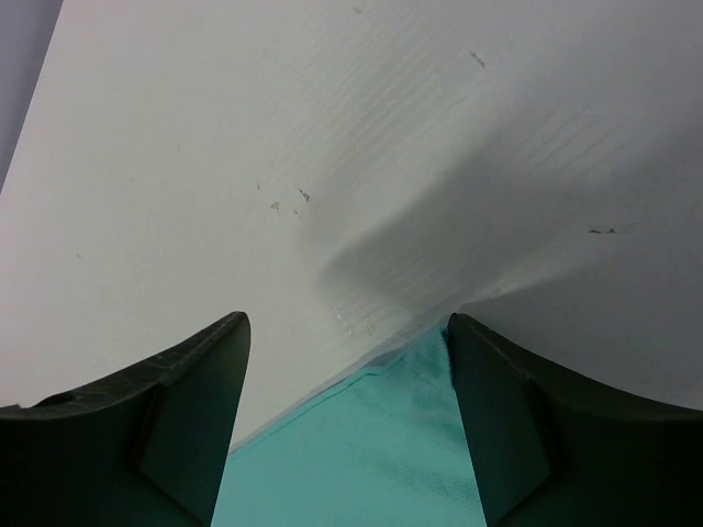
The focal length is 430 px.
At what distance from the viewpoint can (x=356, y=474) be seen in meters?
0.187

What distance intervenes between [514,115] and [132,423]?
0.118 m

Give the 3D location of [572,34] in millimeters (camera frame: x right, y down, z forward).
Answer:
(57, -58, 109)

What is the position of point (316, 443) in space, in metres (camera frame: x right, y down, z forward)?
(-0.015, 0.082, 0.195)

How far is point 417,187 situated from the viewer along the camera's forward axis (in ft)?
0.465

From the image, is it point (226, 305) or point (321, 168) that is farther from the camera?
point (226, 305)

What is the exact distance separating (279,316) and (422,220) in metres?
0.081

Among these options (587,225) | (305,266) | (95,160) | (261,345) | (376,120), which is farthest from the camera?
(95,160)

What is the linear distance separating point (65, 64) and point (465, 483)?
0.282m

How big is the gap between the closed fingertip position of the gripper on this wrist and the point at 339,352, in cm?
3.3

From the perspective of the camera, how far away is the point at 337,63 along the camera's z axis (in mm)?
146

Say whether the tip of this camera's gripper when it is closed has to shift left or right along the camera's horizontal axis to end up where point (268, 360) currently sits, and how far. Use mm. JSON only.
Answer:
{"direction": "left", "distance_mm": 34}

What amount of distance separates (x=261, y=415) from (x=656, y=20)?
0.208m

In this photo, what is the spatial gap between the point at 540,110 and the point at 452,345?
0.245 ft

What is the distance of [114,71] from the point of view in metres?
0.210

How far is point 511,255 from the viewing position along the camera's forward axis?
0.131 m

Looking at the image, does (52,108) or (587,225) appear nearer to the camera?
(587,225)

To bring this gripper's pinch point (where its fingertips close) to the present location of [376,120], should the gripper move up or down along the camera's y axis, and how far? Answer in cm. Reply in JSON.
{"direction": "up", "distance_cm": 6.6}

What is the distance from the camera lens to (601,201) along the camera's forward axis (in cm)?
11.5

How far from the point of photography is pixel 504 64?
0.392 ft

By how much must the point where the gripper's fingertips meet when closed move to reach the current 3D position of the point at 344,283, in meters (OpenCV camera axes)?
(0.001, -0.010, 0.017)

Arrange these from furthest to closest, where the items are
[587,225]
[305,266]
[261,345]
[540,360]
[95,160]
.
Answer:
1. [95,160]
2. [261,345]
3. [305,266]
4. [587,225]
5. [540,360]

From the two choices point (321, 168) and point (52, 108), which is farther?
point (52, 108)

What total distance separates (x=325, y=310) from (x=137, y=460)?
0.346ft

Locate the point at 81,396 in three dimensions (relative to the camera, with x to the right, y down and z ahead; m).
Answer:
(-0.048, 0.024, 0.077)

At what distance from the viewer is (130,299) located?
0.828 ft

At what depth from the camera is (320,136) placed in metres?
0.157
